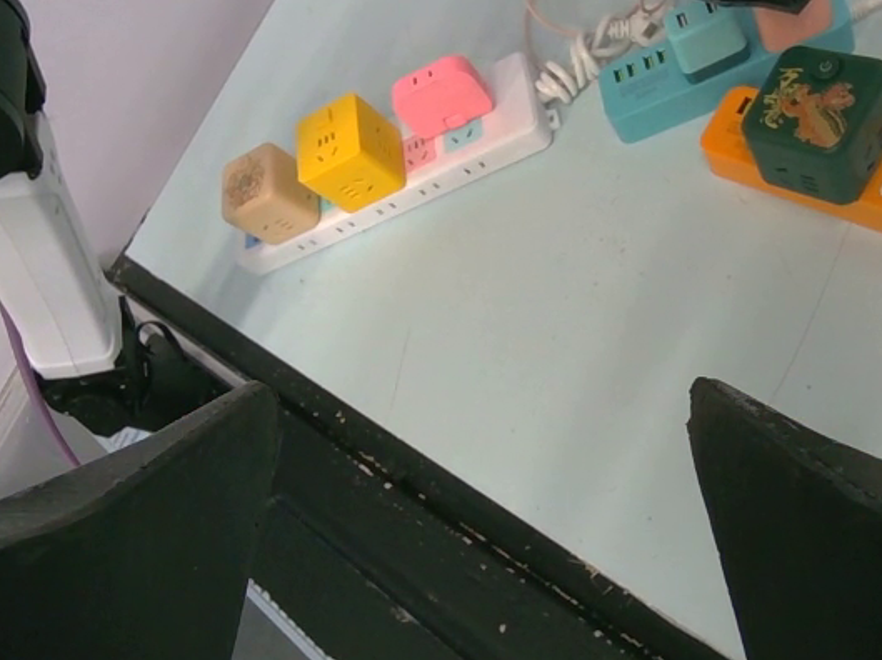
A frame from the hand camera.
(1) In the camera image, which way should you not move to go from the pink plug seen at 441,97 toward the tan cube seen at 269,202, left or right?
Solution: right
(2) Poking the pink plug so it drifts away from the tan cube seen at 269,202: right or left side, as the camera sees it?
Solution: left
(3) If the photo is revealed on screen with a downward wipe, which of the tan cube seen at 269,202 or the pink plug shows up first?
Solution: the pink plug
